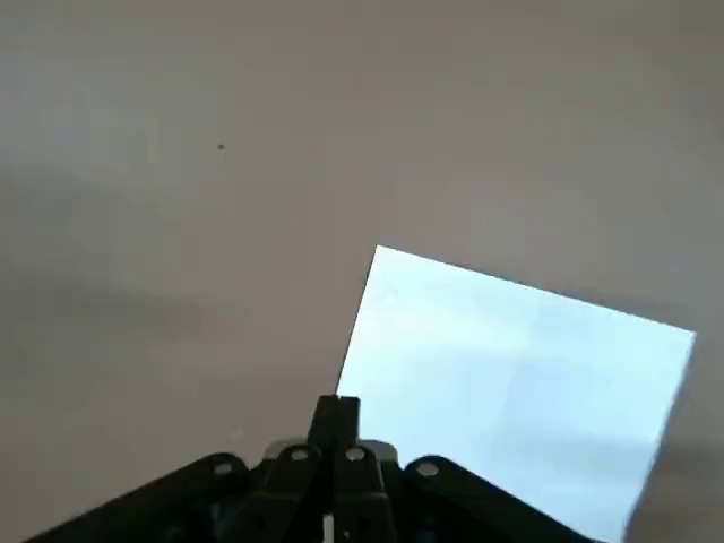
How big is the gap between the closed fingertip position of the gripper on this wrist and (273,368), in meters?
0.20

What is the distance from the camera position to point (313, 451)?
0.11m

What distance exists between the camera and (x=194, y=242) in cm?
31.9

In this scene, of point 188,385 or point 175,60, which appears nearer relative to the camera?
point 175,60

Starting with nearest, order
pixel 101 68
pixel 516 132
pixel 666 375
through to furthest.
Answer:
pixel 101 68 < pixel 516 132 < pixel 666 375

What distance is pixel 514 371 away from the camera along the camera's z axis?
1.216 ft

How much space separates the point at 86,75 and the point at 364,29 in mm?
193

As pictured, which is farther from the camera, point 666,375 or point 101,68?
point 666,375

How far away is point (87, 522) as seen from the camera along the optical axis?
85mm

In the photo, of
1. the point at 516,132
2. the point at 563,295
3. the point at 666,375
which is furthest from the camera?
the point at 666,375

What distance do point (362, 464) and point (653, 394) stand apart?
394 millimetres

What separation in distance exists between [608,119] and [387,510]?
1.221 ft

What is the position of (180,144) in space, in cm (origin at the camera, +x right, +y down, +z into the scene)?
(-12.9, -9.4, 30.8)

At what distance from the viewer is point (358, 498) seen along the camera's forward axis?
0.278ft

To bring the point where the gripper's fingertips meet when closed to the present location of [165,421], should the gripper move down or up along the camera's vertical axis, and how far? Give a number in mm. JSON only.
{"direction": "down", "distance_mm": 60}

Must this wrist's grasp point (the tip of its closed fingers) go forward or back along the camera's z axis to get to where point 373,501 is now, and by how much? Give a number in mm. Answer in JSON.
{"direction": "back", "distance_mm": 73}

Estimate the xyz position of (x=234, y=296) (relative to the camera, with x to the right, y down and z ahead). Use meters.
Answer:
(-0.097, 0.014, 0.329)

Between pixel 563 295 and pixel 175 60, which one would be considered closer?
pixel 175 60

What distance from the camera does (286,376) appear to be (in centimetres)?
34.4

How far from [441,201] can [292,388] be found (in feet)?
0.61

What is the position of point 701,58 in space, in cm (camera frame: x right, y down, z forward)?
(27.3, -17.8, 35.3)

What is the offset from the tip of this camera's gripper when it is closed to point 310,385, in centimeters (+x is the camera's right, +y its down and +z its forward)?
(-3.4, 3.4, 19.1)

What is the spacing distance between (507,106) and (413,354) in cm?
20.8

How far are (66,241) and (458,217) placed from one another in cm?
28.8

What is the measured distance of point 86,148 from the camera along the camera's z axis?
29.9 cm

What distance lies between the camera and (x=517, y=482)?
1.268ft

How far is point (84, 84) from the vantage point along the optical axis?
29.3 centimetres
